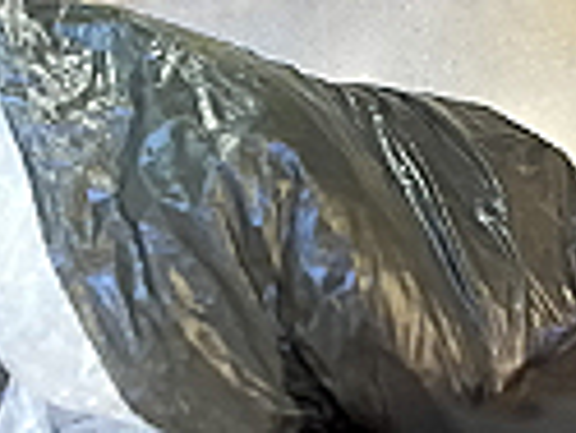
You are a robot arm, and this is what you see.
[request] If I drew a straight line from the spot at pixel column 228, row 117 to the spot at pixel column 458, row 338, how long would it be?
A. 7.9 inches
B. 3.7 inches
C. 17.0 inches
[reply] B
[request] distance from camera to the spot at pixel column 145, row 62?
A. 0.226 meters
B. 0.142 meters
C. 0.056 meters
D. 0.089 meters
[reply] B
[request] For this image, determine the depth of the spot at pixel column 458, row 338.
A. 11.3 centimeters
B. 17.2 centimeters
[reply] A
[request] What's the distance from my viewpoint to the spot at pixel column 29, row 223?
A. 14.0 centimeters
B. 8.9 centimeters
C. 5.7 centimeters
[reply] A
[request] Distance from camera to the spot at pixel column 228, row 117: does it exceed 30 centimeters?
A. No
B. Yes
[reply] A
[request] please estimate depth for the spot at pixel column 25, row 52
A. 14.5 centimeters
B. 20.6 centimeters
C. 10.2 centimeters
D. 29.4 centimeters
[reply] A
